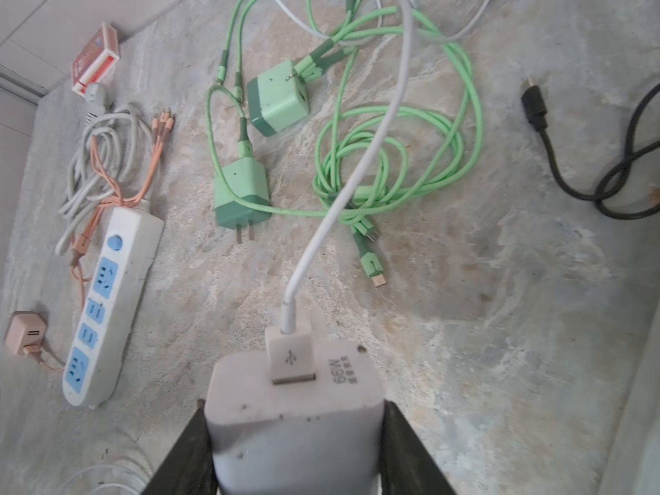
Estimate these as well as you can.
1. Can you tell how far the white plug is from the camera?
7.7 centimeters.
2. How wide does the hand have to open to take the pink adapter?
4.3 centimeters.
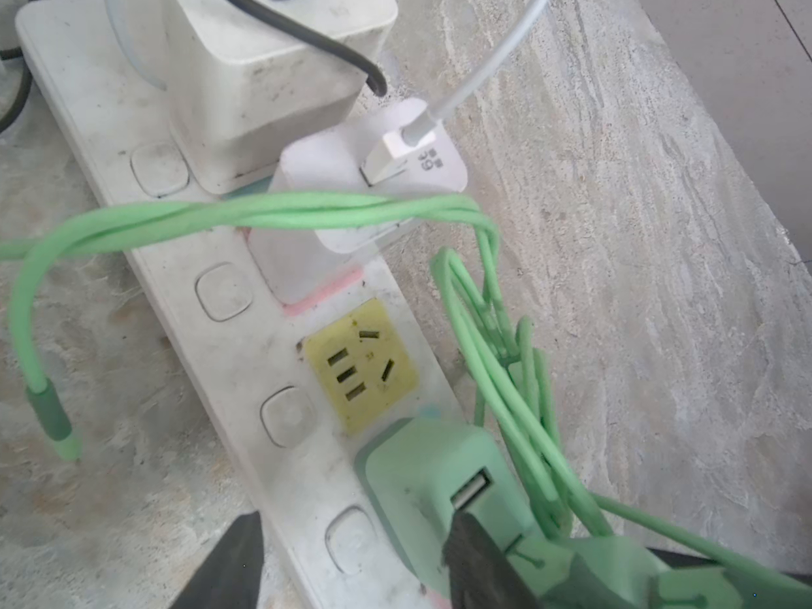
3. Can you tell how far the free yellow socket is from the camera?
15.3 centimeters.
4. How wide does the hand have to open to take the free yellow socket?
3.4 centimeters.
